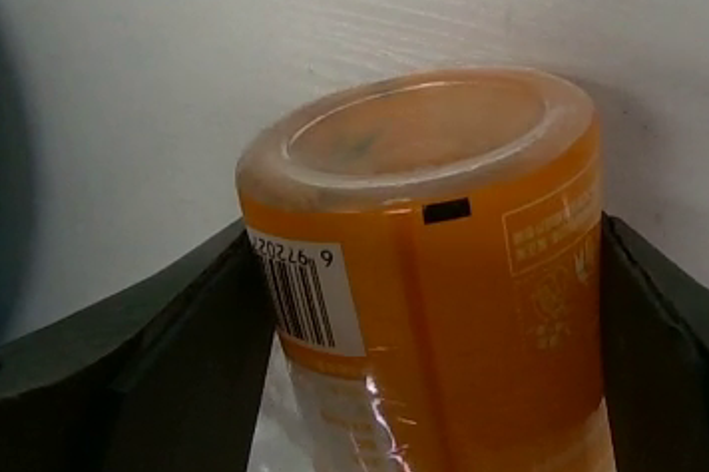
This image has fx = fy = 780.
From the viewpoint of this photo, the orange bottle is 112 mm away.
